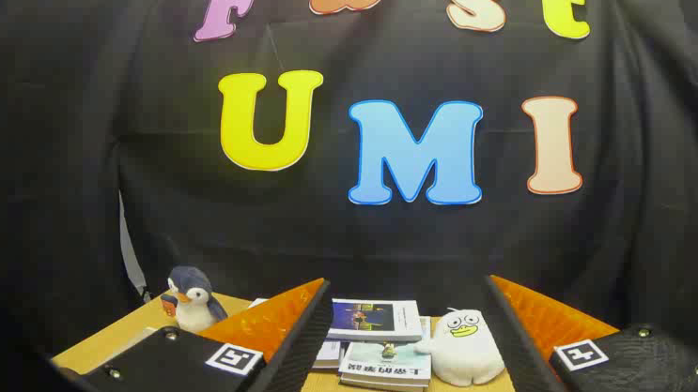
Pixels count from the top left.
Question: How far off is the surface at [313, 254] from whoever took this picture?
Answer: Approx. 0.913 meters.

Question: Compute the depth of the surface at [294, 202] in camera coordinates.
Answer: Approx. 0.903 meters.

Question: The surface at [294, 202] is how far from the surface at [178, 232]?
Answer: Approx. 0.508 meters.

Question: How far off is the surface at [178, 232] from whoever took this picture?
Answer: Approx. 1.013 meters.

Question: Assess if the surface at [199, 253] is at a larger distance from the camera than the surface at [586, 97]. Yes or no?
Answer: Yes.

